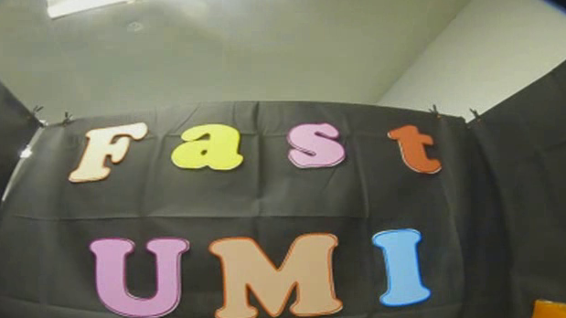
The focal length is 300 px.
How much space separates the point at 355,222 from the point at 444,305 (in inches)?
12.91

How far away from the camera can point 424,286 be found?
551 mm

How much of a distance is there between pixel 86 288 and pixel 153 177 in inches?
13.29

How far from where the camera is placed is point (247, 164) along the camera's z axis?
0.660 metres

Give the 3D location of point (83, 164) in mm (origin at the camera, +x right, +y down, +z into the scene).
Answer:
(-515, -18, 642)

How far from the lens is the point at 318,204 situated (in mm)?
622

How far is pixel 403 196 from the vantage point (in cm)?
64.9

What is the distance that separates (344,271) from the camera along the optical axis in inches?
21.90

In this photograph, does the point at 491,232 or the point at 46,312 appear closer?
the point at 46,312

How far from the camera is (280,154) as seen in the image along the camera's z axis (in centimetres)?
68.3

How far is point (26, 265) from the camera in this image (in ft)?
1.594

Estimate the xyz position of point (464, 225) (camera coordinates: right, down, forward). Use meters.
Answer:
(0.468, 0.160, 0.631)

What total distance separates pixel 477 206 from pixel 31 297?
121.3cm

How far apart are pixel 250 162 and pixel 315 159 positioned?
150 mm

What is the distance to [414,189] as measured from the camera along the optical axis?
0.661 meters

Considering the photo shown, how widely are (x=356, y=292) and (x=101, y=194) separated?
64.3cm

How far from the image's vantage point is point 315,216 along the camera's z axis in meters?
0.609

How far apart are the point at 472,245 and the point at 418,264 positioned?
18.9 centimetres

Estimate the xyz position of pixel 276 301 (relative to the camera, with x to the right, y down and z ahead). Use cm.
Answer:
(-1.0, 31.9, 51.7)
